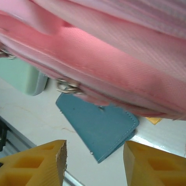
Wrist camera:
The estimated depth of the teal wallet at (99, 128) from the camera is 0.186 metres.
Measured from the camera, the point at (118, 123) is 0.173 metres away.
The segment joining the teal wallet at (99, 128) and the point at (27, 30) has a length of 0.141 metres.
